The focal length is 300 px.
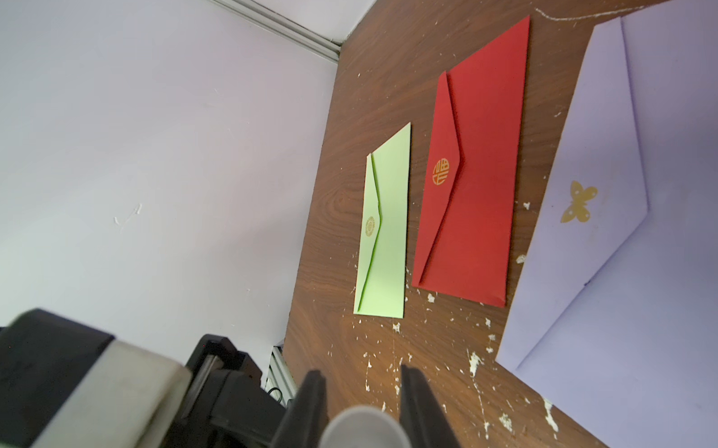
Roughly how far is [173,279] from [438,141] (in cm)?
63.3

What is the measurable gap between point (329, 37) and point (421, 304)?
0.712 metres

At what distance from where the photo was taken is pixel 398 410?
32.1 centimetres

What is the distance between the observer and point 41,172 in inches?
21.93

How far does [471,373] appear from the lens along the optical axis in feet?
0.837

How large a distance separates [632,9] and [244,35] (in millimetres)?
757

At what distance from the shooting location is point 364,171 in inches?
20.58

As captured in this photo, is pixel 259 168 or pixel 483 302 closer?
pixel 483 302

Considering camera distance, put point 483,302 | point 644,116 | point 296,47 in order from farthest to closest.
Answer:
point 296,47 → point 483,302 → point 644,116

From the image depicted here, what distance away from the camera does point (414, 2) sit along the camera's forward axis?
1.591ft

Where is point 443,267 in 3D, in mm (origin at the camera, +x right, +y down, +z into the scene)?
(86, 41, 308)

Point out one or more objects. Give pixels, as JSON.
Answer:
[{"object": "glue stick", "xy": [363, 447]}]

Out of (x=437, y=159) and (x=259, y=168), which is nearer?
(x=437, y=159)

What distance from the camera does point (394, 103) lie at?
47.8 cm

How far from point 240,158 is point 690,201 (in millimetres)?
740

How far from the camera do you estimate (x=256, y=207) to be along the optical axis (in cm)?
73.8

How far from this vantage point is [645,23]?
7.46 inches

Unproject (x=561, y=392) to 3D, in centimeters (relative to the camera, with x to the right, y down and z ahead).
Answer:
(12.6, 9.9, 19.3)
